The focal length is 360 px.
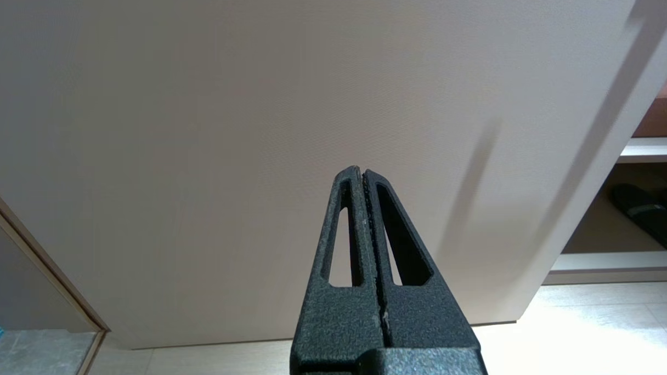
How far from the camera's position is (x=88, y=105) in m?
0.428

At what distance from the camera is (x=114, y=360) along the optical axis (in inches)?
30.80

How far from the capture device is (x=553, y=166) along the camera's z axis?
54.8 centimetres

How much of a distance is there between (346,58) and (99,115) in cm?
31.3

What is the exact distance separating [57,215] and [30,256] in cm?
17.7

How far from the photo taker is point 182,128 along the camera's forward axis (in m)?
0.456

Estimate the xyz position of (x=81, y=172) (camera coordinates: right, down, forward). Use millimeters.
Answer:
(-350, -21, 487)

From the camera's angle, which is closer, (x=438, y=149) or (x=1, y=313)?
(x=438, y=149)

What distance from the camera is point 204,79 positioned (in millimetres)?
420

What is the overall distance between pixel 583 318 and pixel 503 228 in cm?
45.6

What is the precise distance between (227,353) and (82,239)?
40.1cm

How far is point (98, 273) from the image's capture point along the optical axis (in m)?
0.623

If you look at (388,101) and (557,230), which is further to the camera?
(557,230)

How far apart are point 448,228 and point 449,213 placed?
36 millimetres

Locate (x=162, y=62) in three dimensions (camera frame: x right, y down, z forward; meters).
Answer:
(-0.196, -0.142, 0.405)

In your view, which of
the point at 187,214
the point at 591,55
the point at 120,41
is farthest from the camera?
the point at 187,214

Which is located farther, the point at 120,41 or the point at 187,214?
the point at 187,214

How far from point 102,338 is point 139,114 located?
650 mm

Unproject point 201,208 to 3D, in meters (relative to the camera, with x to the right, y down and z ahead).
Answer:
(-0.204, 0.033, 0.544)

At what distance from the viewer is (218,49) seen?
1.312ft

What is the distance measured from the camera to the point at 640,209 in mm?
1006

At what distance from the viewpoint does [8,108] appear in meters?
0.424

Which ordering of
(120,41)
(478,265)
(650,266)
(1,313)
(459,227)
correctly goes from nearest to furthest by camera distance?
(120,41) → (459,227) → (478,265) → (1,313) → (650,266)
